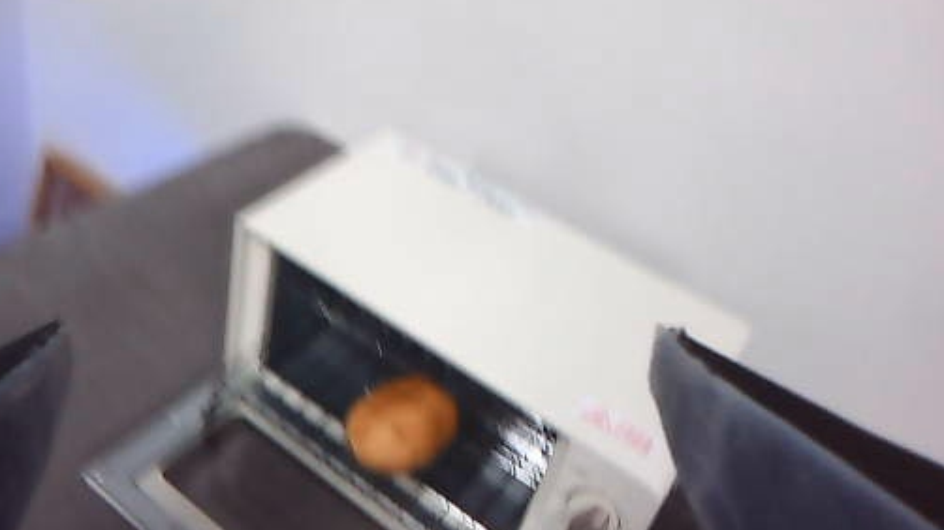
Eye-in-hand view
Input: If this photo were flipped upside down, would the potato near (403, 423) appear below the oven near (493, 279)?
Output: no
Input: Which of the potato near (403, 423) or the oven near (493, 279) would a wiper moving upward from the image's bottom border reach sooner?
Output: the potato
